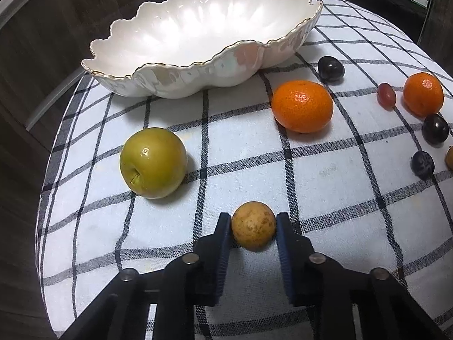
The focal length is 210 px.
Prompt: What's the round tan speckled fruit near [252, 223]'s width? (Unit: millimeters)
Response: 26 millimeters

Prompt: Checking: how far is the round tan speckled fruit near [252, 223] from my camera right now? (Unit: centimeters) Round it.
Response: 11 centimeters

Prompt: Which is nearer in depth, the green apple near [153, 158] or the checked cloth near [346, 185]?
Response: the green apple

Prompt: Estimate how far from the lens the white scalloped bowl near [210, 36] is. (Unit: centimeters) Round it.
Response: 26 centimeters

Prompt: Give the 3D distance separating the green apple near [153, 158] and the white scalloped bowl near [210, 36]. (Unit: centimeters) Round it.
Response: 23 centimeters

